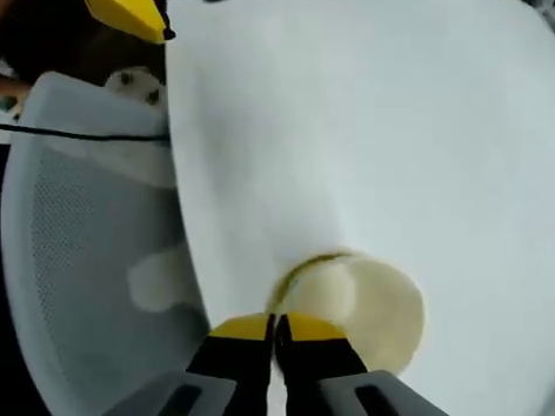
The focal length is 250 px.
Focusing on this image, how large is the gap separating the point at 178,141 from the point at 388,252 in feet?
0.82

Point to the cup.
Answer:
(362, 306)

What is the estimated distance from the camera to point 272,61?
0.863 ft

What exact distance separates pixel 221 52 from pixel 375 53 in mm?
199

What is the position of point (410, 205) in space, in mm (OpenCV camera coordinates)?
(135, -3, 227)

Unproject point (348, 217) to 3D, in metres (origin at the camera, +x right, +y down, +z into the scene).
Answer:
(0.067, 0.010, 0.230)

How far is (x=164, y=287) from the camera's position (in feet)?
0.78

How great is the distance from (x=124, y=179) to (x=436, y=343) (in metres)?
0.37

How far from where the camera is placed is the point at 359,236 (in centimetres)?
22.7

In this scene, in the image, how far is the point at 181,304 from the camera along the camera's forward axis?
25.2 centimetres

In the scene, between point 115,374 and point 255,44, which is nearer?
point 115,374

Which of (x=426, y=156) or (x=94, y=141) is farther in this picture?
(x=426, y=156)

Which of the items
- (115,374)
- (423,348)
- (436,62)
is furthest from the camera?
(436,62)

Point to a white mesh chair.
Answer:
(80, 235)

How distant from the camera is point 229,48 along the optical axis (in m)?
0.27

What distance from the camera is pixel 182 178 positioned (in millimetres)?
249

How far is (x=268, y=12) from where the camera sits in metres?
0.28

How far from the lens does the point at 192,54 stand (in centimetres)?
27.6

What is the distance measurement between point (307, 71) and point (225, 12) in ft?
0.60
